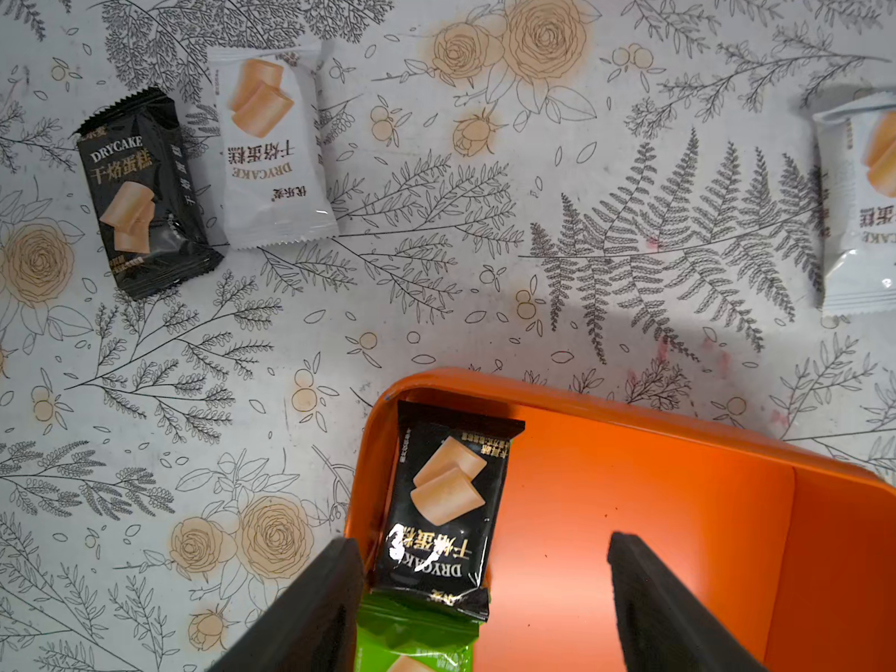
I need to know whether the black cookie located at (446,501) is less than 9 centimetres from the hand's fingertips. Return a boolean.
True
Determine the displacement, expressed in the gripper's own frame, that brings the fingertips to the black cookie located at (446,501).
1.3 centimetres left; 3.4 centimetres down; 4.5 centimetres forward
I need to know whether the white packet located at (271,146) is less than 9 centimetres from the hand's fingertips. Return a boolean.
False
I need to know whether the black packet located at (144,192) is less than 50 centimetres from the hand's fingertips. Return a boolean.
True
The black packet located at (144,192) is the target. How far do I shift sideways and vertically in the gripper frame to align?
15.6 centimetres left; 6.5 centimetres up
